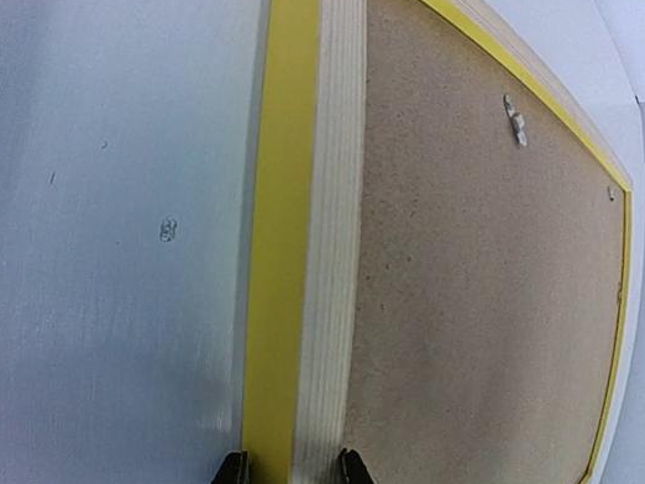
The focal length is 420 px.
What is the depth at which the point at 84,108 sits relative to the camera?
0.069m

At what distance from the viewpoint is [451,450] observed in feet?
0.489

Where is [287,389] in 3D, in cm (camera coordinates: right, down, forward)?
(-0.7, 3.1, 8.3)

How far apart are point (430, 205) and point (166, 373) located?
0.300ft

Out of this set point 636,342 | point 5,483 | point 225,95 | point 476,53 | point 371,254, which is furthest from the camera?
point 636,342

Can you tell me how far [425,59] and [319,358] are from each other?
10.2 centimetres

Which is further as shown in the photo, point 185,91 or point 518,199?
point 518,199

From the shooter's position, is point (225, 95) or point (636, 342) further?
point (636, 342)

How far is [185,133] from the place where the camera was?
84 millimetres

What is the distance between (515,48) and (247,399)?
18.8 cm

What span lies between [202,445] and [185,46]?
0.090 m

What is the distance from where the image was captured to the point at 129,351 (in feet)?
0.250

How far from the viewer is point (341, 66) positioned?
91mm

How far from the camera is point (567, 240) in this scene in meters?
0.230

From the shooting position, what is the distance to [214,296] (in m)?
0.089

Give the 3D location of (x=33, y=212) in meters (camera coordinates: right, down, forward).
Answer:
(-0.052, -0.006, 0.064)

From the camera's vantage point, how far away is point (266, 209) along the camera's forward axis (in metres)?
0.092

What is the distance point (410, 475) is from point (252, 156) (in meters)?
0.119

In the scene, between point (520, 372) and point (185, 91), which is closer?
point (185, 91)

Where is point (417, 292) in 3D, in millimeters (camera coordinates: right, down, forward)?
(29, 15, 126)

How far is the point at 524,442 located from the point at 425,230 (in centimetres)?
16.7

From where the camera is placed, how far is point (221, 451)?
0.295 feet

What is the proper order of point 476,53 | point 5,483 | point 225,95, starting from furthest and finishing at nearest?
1. point 476,53
2. point 225,95
3. point 5,483
